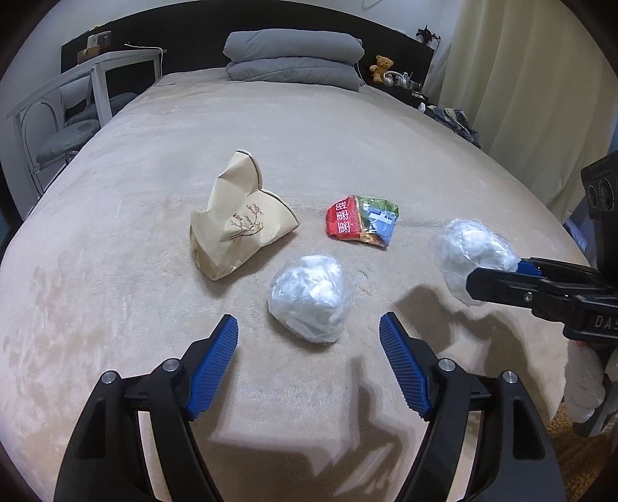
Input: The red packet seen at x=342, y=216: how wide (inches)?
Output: 1.2 in
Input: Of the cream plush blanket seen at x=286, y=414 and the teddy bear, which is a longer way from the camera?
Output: the teddy bear
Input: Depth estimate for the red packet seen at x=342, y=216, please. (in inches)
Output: 8.3 in
